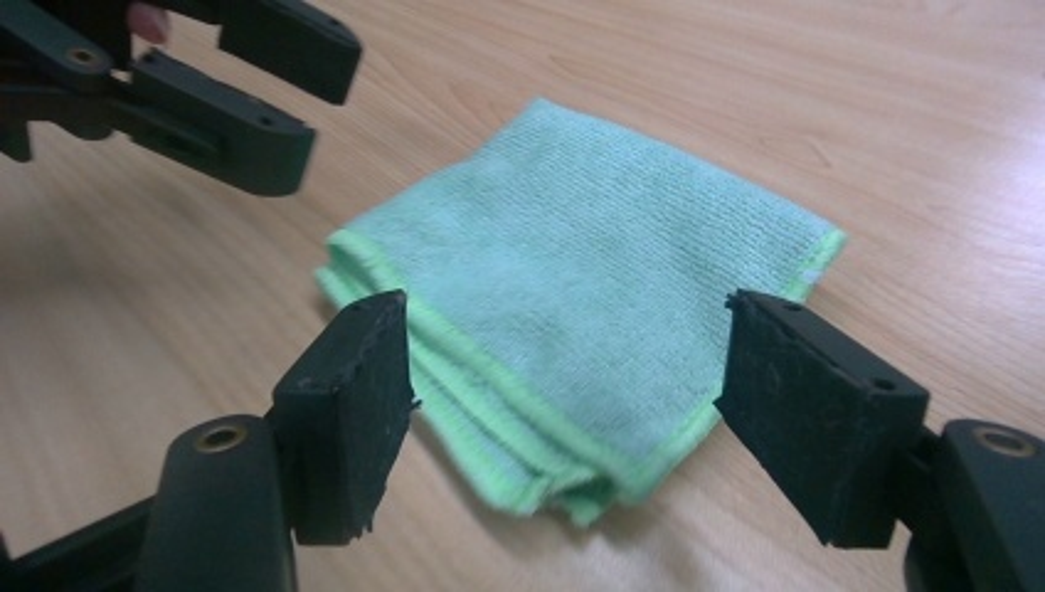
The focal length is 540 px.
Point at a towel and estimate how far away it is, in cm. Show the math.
Location: (568, 252)
Endpoints: (422, 416), (737, 178)
Size in the image = √((737 - 422)² + (416 - 178)²) = 395 px
True size ≈ 12.2 cm
Depth = focal length · true size / size in the image = 540 · 12.2 / 395 = 16.7 cm
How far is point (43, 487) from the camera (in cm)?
15.4
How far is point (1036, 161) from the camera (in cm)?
21.3
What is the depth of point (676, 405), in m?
0.14
